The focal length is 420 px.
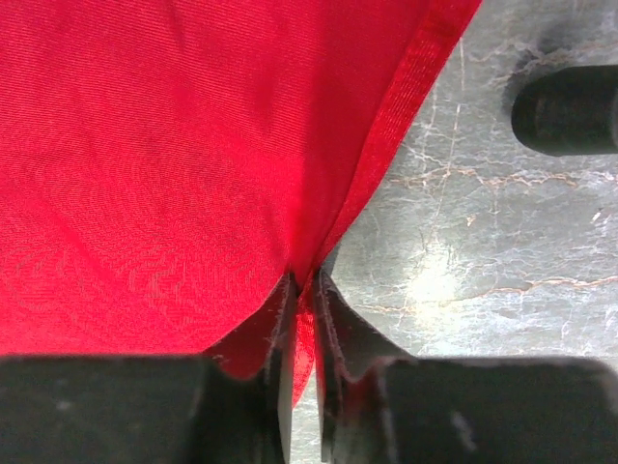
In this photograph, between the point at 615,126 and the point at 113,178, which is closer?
the point at 615,126

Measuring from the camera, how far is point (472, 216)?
0.430 feet

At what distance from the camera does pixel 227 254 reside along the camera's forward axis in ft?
0.47

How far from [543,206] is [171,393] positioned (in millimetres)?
128

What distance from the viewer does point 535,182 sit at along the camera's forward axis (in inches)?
4.82

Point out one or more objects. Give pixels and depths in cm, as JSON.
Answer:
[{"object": "napkin", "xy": [94, 174], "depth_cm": 12.0}]

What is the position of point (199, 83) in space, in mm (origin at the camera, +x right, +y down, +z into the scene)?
(-27, -36, 102)

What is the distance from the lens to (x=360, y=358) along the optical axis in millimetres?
76

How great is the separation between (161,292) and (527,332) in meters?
0.15

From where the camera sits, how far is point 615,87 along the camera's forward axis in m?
0.08

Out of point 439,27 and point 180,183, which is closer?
point 439,27

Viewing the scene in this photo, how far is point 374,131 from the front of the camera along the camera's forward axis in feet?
0.36

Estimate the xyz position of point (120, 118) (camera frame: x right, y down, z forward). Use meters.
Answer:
(-0.049, -0.030, 0.108)

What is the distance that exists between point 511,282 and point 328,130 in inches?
3.65

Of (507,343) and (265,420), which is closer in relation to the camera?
(265,420)

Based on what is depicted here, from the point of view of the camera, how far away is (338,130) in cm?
10.9

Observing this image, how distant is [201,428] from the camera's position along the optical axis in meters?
0.03

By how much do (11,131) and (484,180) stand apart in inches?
5.20
